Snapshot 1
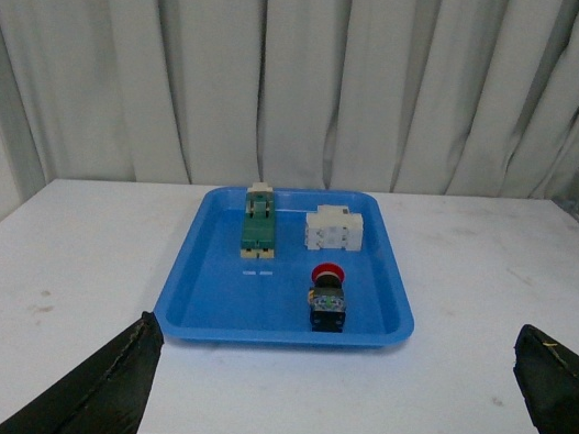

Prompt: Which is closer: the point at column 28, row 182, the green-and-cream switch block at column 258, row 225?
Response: The green-and-cream switch block at column 258, row 225.

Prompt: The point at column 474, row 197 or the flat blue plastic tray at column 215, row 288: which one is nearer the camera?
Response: The flat blue plastic tray at column 215, row 288.

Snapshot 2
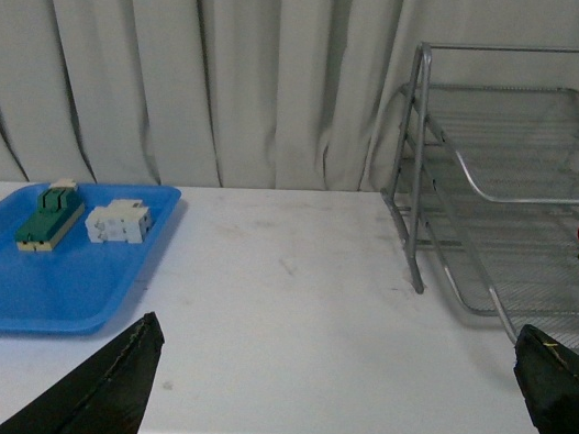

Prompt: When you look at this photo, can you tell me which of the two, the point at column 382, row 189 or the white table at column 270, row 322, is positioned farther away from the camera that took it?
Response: The point at column 382, row 189.

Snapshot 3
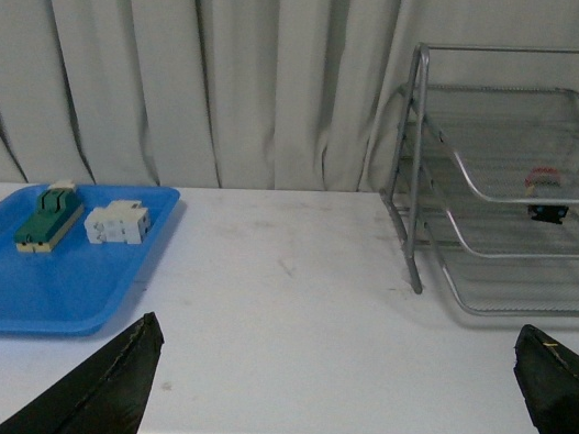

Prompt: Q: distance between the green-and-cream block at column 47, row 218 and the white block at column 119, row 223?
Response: 10.9 cm.

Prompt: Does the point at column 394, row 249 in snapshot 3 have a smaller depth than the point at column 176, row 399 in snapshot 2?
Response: No.

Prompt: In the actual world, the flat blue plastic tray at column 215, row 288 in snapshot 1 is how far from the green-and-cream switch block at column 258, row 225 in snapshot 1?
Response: 11.3 cm.

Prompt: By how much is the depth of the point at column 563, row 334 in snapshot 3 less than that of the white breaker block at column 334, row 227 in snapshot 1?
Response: 11.8 cm.

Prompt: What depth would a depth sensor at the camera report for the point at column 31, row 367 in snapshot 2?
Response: 42.3 cm.

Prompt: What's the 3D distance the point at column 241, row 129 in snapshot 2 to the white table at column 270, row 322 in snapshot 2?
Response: 35.1 cm.

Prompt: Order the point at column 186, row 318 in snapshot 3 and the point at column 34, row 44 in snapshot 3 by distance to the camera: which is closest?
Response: The point at column 186, row 318 in snapshot 3.

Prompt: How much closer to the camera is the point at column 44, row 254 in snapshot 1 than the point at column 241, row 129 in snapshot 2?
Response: 12.9 cm.

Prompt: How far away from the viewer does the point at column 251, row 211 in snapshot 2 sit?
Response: 71.1 cm.

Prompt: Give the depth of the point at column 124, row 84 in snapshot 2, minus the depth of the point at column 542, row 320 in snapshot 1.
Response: 17.4 cm.

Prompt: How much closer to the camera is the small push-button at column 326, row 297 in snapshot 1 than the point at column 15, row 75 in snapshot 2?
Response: 21.3 cm.

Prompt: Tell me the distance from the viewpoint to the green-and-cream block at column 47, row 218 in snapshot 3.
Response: 61.8 cm.

